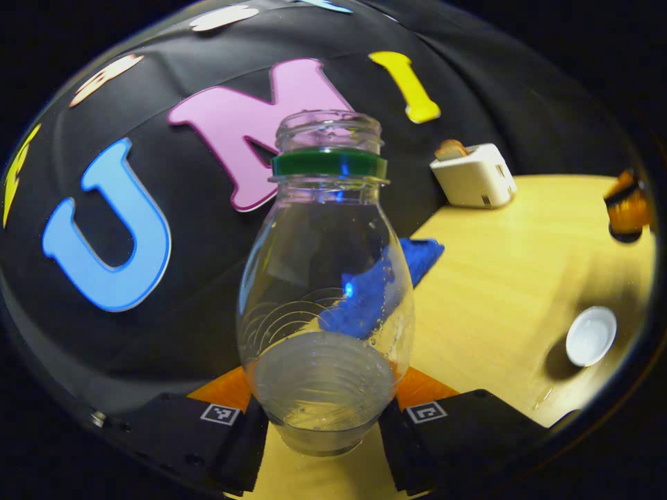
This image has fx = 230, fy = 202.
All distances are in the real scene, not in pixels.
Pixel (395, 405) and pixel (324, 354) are 4 centimeters apart.
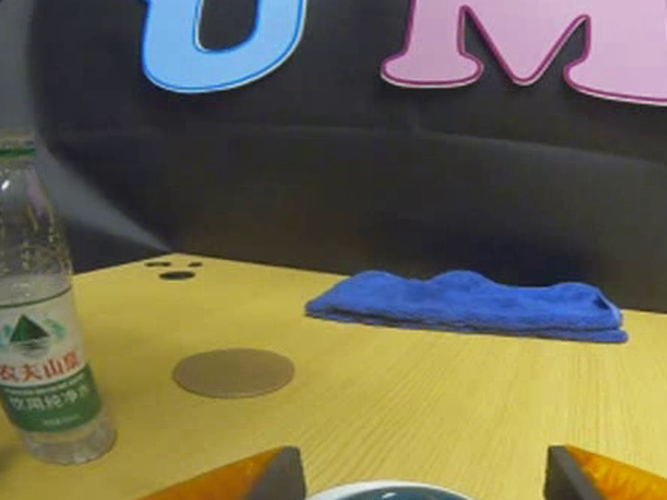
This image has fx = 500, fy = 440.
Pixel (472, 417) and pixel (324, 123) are 49 centimeters apart.
